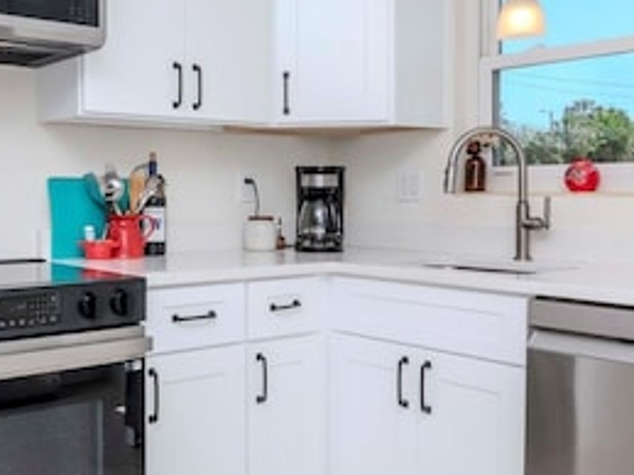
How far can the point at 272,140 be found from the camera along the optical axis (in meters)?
3.33

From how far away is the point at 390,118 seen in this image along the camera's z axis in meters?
2.94

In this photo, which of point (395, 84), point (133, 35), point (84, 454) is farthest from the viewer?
point (395, 84)

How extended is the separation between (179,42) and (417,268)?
1.03 meters

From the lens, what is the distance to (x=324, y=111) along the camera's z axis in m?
2.94

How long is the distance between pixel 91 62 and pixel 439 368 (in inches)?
52.9

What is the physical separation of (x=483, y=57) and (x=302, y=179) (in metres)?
0.81

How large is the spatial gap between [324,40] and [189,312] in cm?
115

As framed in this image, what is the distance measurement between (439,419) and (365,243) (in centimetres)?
109

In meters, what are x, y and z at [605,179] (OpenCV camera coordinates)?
(0.91, -0.20, 2.87)

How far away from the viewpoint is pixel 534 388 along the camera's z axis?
7.17 feet

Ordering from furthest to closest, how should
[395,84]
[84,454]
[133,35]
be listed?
1. [395,84]
2. [133,35]
3. [84,454]

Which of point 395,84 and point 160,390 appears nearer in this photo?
point 160,390

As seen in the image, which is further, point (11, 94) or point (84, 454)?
point (11, 94)

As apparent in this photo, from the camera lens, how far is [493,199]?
3.05 meters

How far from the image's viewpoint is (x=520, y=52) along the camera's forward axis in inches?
122

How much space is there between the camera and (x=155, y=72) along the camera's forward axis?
8.34ft

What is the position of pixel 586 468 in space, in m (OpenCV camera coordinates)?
(0.61, 0.54, 2.12)

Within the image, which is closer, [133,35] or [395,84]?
[133,35]

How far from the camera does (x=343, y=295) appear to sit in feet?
8.77

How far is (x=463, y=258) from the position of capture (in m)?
2.96

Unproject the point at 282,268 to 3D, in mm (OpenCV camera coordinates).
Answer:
(-115, 92, 2559)

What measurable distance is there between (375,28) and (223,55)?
0.56m
